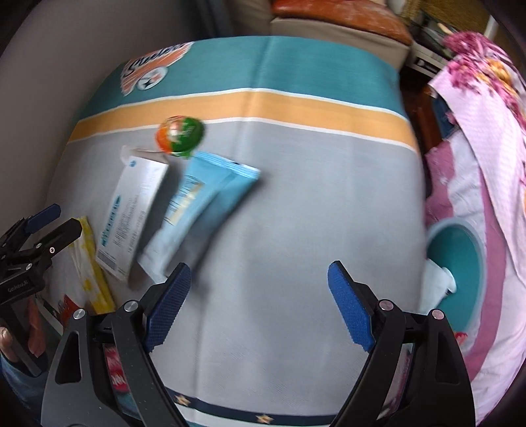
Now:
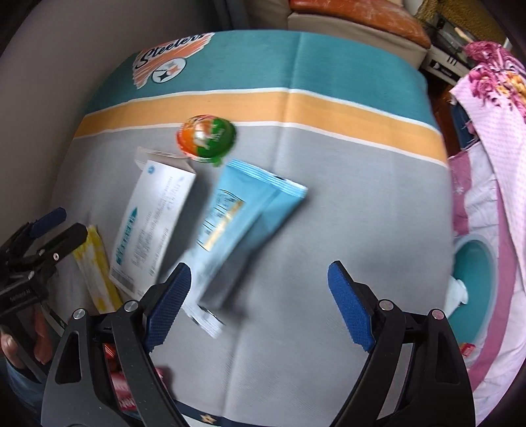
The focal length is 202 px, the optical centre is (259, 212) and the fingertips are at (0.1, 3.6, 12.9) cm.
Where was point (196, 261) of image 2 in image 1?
[164, 234]
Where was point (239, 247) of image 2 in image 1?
[199, 222]
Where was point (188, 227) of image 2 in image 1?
[161, 210]
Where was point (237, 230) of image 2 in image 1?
[196, 207]
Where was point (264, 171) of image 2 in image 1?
[224, 159]
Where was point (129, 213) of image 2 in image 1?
[113, 201]
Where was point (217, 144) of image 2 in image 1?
[188, 140]
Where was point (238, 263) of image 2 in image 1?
[200, 239]
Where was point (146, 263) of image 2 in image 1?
[126, 242]
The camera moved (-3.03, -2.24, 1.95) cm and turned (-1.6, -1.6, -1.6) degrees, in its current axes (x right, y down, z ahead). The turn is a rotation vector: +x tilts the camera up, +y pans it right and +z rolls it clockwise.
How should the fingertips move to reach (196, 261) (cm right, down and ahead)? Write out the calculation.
Match in image 1: (164, 234)
Lens distortion: small
Corrected for the turn = (164, 234) rotated by (1.6, 1.6, 1.6) degrees = (171, 226)
Shift in y = 226 − 261 = -35 px
Pixels from centre = 226 − 212 = 14 px
Depth = (focal length × move down − pixels from centre × move ahead) / shift = (202 × (-2.24) − 14 × 1.95) / (-35) = (-452.48 − 27.3) / (-35) = -479.78 / (-35) = 13.7 cm
Right of the camera ≈ -4.5 cm
Down from the camera ≈ 3.6 cm
Offset = (right, down, depth) − fingertips = (-4.5, 3.6, 13.7) − (0.1, 3.6, 12.9) = (-4.6, 0.0, 0.8) cm
Would closing now pinch that exact spot? maybe
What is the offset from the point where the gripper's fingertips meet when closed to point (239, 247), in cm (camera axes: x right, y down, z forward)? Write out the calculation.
Match in image 1: (199, 222)
Lens distortion: small
Corrected for the turn = (199, 222) rotated by (1.6, 1.6, 1.6) degrees = (205, 215)
Shift in x = 205 − 239 = -34 px
Pixels from centre = 205 − 259 = -54 px
Depth = (focal length × move right − pixels from centre × move ahead) / shift = (202 × (-3.03) − (-54) × 1.95) / (-34) = (-612.06 − (-105.3)) / (-34) = -506.76 / (-34) = 14.9 cm
Right of the camera = (x − centre x) × depth / focal length = (239 − 259) × 14.9 / 202 = -1.5 cm
Down from the camera = (y − centre y) × depth / focal length = (247 − 212) × 14.9 / 202 = 2.6 cm
Offset = (right, down, depth) − fingertips = (-1.5, 2.6, 14.9) − (0.1, 3.6, 12.9) = (-1.6, -1.0, 2.0) cm
Would closing now pinch that exact spot? no
